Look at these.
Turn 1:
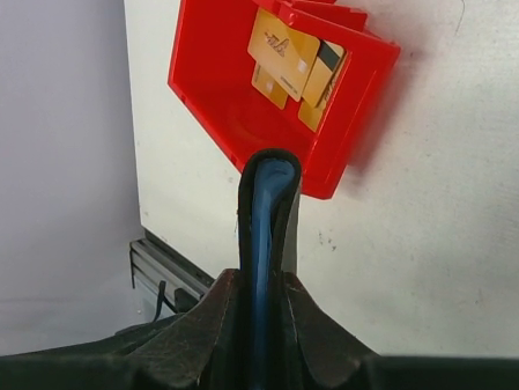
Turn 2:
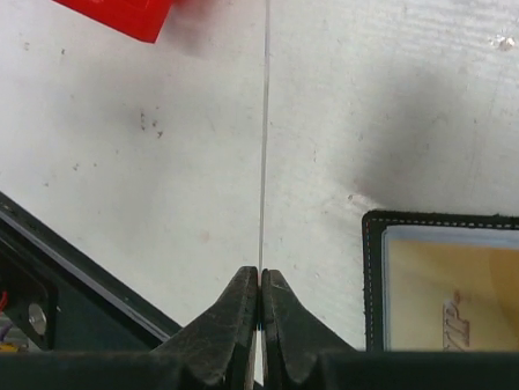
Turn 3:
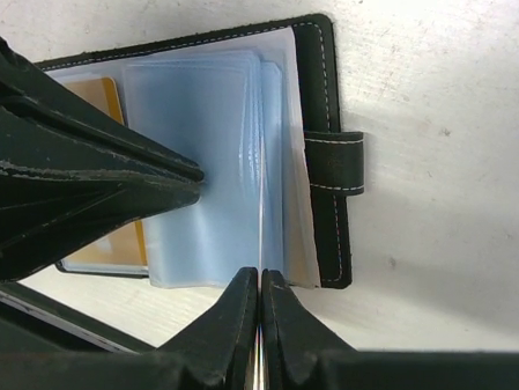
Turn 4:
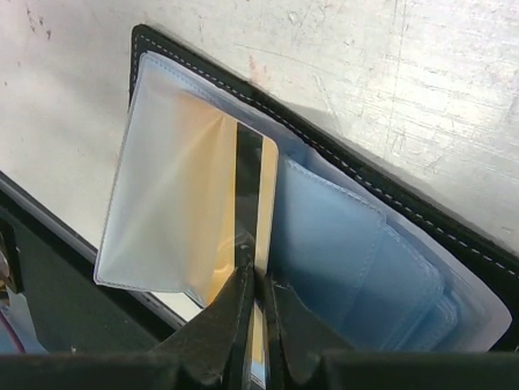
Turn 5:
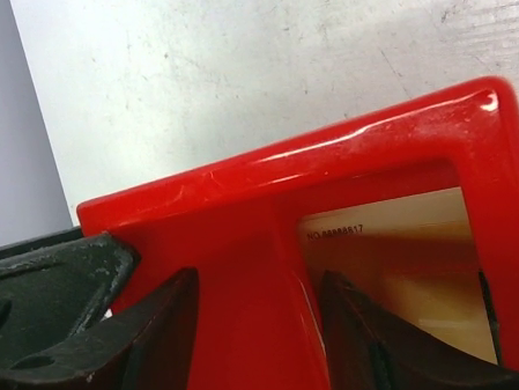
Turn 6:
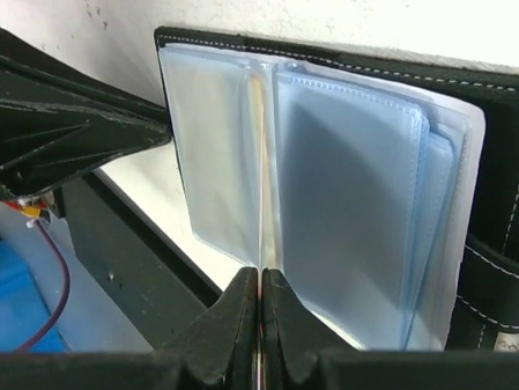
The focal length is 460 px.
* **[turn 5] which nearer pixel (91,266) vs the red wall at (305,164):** The red wall at (305,164).
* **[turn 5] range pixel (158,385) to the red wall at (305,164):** 54 mm.
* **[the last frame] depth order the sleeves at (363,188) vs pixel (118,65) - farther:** Pixel (118,65).
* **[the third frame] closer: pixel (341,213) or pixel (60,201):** Pixel (60,201).
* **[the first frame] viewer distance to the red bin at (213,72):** 416 mm.
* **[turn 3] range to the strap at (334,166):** 157 mm.
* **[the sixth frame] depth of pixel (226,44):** 177 mm.
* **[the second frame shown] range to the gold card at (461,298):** 165 mm.
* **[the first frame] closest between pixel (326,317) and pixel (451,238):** Pixel (326,317).
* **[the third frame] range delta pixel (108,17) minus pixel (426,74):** 39 mm.
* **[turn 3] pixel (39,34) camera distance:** 206 mm.
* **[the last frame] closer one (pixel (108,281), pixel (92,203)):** Pixel (92,203).
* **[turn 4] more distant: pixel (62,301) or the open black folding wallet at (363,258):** Pixel (62,301).
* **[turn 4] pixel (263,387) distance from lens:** 216 mm.
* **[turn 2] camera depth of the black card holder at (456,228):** 167 mm.
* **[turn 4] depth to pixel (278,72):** 134 mm.
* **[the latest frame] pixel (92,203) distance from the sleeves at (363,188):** 286 mm.
